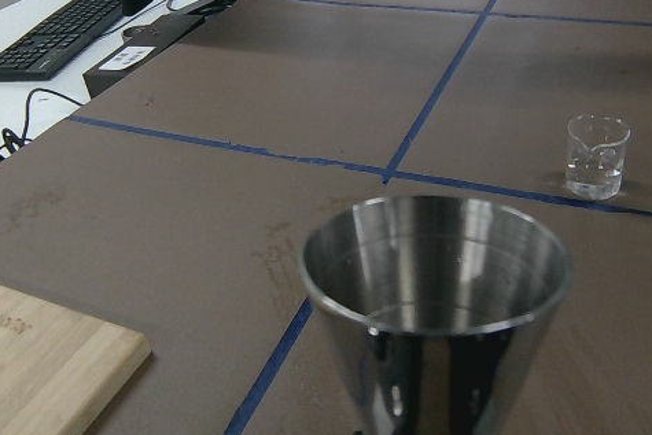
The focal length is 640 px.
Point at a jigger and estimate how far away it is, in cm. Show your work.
Pixel: (420, 376)
Endpoints: (320, 323), (548, 323)
Apparent size = 548 − 320 = 228 px
Actual size ≈ 7.7 cm
Depth = focal length × actual size / apparent size = 640 × 7.7 / 228 = 21.6 cm
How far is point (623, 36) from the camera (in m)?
0.805
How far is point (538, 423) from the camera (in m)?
0.372
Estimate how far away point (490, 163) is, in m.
0.596
